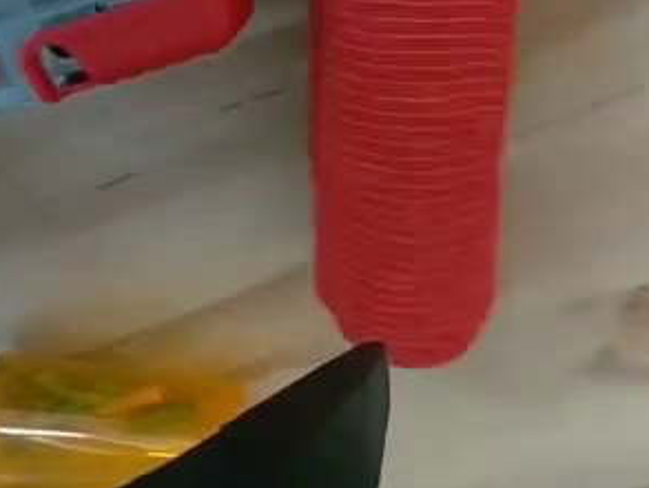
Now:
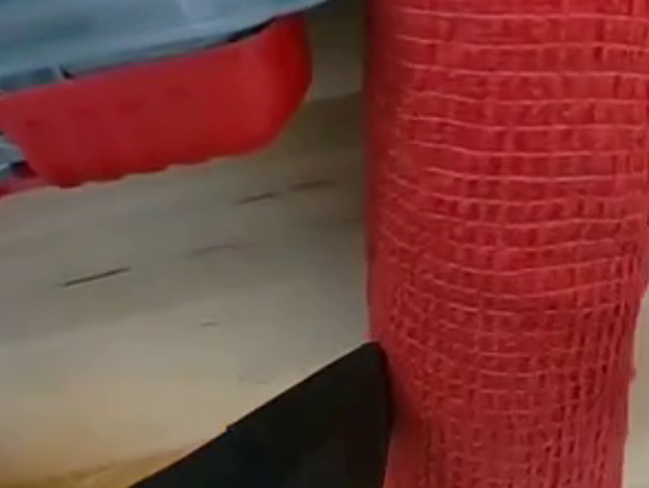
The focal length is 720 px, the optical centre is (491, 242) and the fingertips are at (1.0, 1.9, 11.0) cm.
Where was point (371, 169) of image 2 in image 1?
[313, 71]
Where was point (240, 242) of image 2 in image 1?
[223, 141]
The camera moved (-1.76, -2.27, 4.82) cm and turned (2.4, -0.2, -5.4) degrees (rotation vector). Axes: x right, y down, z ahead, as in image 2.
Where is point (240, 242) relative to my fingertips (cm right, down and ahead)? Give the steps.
In image 1: (223, 141)
Lens distortion: small
With the camera's turn undone = (223, 141) rotated by (-2.4, 0.2, 5.4) degrees = (237, 147)
Parallax in y = 147 - 242 = -95 px
Pixels from centre = 147 - 242 = -95 px
Depth = (focal length × move down - pixels from centre × move ahead) / parallax = (720 × (-2.27) - (-95) × 4.82) / (-95) = (-1634.4 - (-457.9)) / (-95) = -1176.5 / (-95) = 12.4 cm
Right of the camera = (x - centre x) × depth / focal length = (240 - 491) × 12.4 / 720 = -4.3 cm
Down from the camera = (y - centre y) × depth / focal length = (242 - 242) × 12.4 / 720 = 0.0 cm
Offset = (right, down, depth) - fingertips = (-4.3, 0.0, 12.4) - (1.0, 1.9, 11.0) = (-5.3, -1.9, 1.4) cm
Would closing now pinch that exact spot? no
